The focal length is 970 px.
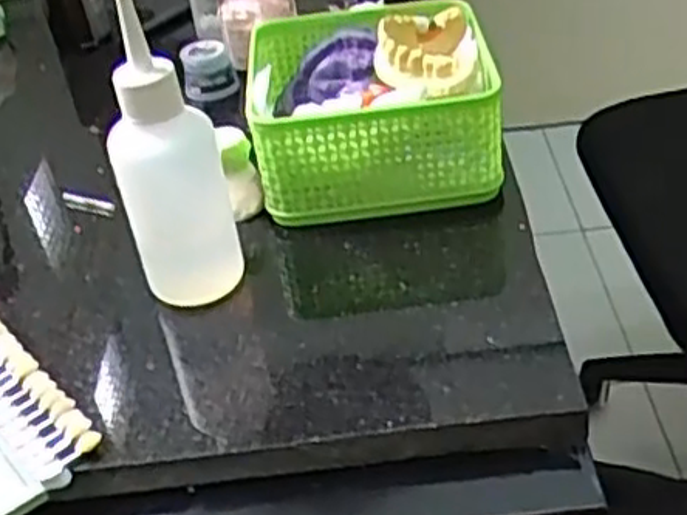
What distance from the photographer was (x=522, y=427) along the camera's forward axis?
1.302 ft

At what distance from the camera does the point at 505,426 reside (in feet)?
1.299

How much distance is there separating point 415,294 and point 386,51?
0.466 feet

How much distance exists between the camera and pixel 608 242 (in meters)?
1.796

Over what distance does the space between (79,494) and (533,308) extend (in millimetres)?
214

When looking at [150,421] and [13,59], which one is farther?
[13,59]

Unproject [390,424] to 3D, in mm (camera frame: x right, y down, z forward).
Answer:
(20, 69, 399)

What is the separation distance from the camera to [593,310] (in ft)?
5.323

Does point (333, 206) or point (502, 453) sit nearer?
point (502, 453)

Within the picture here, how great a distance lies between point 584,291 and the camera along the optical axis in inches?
67.79

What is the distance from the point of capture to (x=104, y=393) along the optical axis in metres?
0.432

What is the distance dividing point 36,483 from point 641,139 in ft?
3.625

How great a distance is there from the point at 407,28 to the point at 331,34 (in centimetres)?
5.6

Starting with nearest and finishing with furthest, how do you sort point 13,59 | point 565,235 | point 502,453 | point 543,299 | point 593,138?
point 502,453 → point 543,299 → point 13,59 → point 593,138 → point 565,235

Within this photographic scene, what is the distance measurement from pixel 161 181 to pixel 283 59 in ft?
0.627

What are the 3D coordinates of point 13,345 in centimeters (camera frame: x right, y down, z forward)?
(-15.3, 4.1, 45.9)

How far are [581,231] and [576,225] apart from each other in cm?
2.8

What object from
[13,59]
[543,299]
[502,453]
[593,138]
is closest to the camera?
[502,453]

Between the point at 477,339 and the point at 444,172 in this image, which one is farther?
the point at 444,172

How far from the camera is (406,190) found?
0.512 metres

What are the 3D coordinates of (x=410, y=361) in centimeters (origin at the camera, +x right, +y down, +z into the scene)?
(3.0, 4.6, 42.5)

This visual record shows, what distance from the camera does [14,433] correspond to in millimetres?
418

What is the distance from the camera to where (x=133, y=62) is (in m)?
0.418
